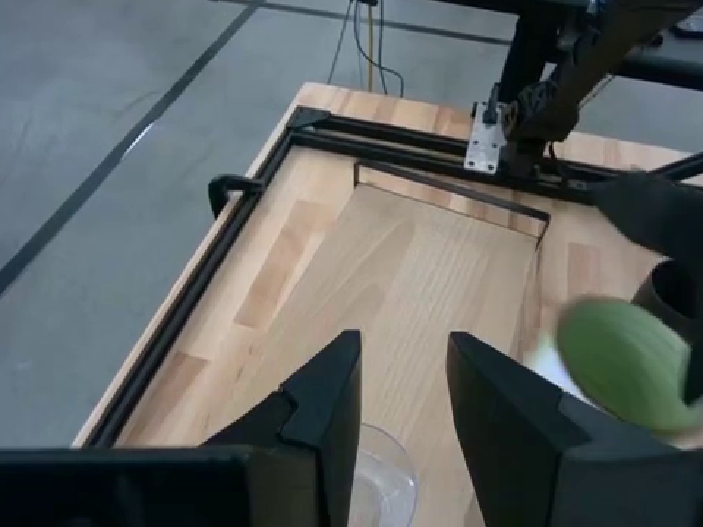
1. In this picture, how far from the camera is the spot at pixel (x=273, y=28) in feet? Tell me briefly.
9.2 feet from the camera.
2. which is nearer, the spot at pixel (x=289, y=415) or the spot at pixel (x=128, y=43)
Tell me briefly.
The spot at pixel (x=289, y=415) is nearer the lens.
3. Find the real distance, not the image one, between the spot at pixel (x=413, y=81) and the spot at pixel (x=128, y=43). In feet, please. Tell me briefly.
Just about 5.4 feet.
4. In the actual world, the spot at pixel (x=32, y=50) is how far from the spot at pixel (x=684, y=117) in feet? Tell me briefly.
About 11.1 feet apart.
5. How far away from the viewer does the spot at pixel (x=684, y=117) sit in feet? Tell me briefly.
7.1 feet from the camera.
